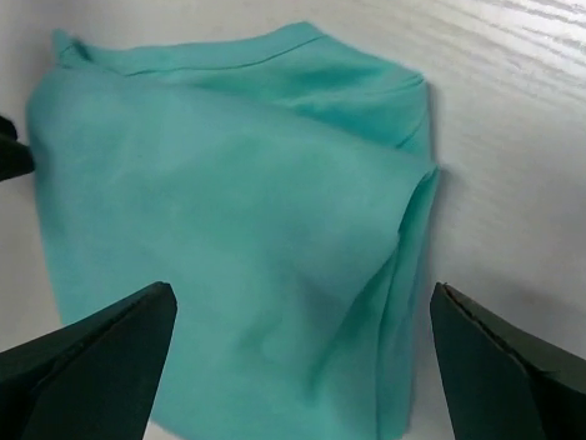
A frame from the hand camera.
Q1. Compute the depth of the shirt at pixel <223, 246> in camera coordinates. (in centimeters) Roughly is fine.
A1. ~24 cm

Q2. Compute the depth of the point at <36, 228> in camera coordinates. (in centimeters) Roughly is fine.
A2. ~36 cm

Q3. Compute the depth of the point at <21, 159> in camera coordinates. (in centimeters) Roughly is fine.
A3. ~26 cm

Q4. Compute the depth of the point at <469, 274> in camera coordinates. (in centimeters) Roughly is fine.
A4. ~21 cm

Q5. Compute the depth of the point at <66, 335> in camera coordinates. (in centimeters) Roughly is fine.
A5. ~10 cm

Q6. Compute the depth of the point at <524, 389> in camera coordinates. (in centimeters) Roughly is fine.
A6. ~8 cm

